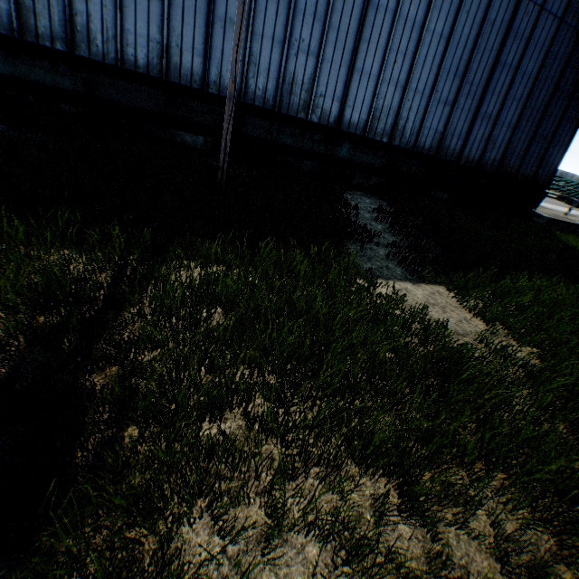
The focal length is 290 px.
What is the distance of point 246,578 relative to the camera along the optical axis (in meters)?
2.15

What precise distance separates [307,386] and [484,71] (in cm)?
1789

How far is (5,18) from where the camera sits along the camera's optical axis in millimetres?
9117

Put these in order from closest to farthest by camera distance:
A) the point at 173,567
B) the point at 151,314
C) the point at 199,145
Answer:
1. the point at 173,567
2. the point at 151,314
3. the point at 199,145

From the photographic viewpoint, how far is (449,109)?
1416 centimetres

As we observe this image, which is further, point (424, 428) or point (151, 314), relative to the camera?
point (151, 314)

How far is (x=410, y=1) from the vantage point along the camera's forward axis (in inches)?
467

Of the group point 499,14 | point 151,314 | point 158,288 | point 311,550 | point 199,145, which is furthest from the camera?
point 499,14

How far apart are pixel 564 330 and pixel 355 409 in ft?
21.9

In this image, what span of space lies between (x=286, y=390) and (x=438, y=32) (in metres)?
16.7

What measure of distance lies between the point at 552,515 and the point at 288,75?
14413mm

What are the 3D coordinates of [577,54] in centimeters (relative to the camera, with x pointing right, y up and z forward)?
(1474, 1201, 1480)

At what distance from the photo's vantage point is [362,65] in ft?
40.5

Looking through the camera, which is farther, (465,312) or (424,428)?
(465,312)

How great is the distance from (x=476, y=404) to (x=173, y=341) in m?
4.27

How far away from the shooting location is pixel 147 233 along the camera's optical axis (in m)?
5.84

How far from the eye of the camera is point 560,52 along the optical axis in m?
14.5

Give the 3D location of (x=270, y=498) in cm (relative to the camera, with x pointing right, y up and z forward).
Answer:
(-16, -185, 257)

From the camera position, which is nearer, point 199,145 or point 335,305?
point 335,305

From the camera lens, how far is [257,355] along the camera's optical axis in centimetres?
385

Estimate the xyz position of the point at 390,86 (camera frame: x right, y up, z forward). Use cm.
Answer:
(453, 913, 1301)

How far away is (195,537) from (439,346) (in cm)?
414

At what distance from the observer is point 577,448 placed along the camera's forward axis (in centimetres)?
412
